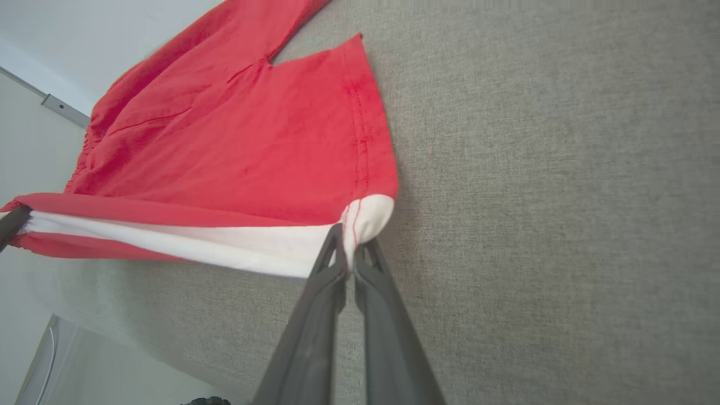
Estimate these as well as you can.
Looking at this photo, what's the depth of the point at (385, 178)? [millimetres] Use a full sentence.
From where the picture was taken, the point at (385, 178) is about 138 mm away.
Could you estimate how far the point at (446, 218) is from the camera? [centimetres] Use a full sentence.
From the viewpoint of this photo, the point at (446, 218) is 12.4 cm away.
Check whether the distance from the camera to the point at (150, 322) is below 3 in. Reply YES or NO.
NO
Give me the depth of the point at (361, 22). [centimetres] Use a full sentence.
In camera coordinates, the point at (361, 22) has a depth of 19.6 cm.
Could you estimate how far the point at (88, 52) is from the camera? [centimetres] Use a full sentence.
In this image, the depth of the point at (88, 52) is roughly 72.6 cm.
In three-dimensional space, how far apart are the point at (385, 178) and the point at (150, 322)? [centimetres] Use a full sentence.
Taking depth into account, the point at (385, 178) and the point at (150, 322) are 19.9 cm apart.
